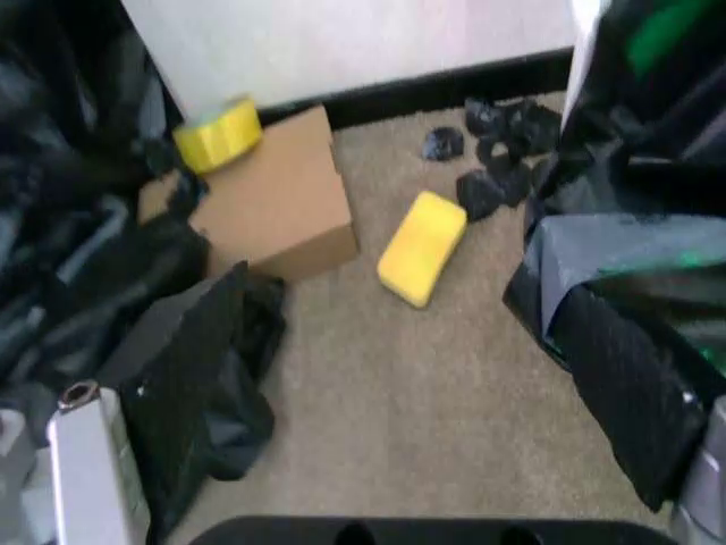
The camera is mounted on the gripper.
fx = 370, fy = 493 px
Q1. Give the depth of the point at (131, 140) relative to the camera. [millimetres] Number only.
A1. 521

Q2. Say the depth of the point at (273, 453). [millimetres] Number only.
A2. 397

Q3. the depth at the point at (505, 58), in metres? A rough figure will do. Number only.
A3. 0.54

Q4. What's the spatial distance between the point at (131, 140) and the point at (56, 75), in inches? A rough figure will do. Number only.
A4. 4

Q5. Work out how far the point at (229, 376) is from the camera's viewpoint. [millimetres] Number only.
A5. 365

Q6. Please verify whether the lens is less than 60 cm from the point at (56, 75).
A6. yep

